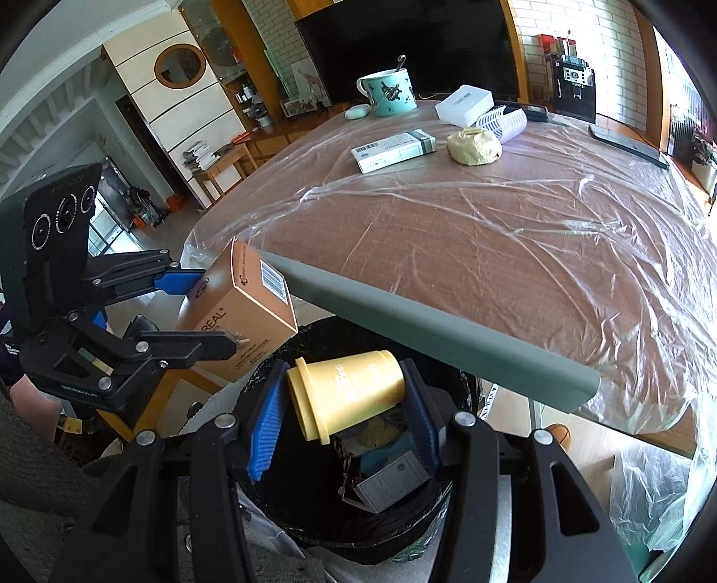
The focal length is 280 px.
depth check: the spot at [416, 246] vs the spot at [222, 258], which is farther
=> the spot at [416, 246]
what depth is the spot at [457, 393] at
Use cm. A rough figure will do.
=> 21 cm
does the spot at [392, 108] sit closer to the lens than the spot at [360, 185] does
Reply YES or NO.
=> NO
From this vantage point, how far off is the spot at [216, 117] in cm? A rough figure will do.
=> 210 cm
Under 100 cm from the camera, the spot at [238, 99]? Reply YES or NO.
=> NO
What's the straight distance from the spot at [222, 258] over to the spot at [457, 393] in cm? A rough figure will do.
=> 20 cm
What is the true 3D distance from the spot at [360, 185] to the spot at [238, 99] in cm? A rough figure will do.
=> 287 cm
